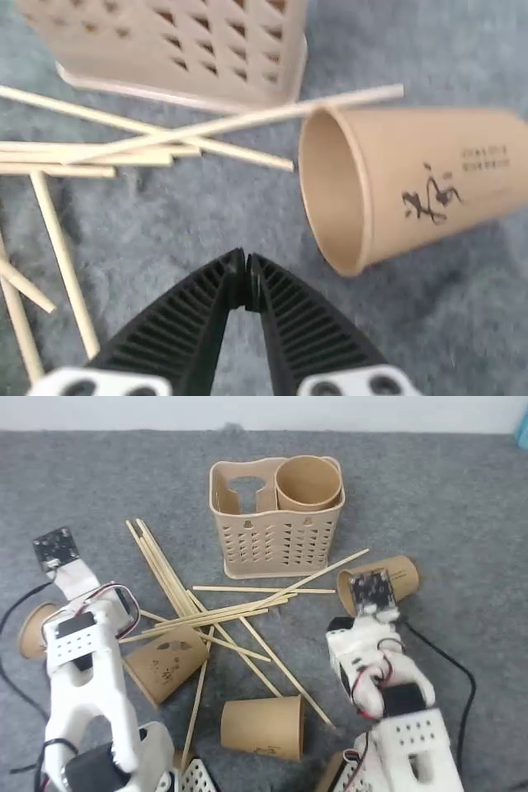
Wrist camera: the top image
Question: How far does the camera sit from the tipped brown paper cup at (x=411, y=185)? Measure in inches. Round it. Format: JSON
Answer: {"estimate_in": 5}

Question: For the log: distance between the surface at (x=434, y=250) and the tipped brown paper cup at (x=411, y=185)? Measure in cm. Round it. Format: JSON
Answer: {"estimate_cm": 8}

